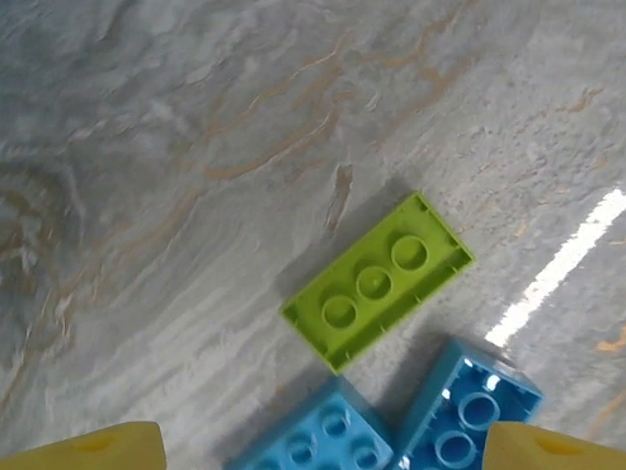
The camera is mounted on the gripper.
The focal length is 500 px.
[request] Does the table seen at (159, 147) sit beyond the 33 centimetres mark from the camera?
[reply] no
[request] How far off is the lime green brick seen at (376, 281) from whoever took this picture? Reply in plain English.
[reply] It's about 17.4 centimetres away.
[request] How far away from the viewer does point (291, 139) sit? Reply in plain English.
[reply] Point (291, 139) sits about 18.1 centimetres away.
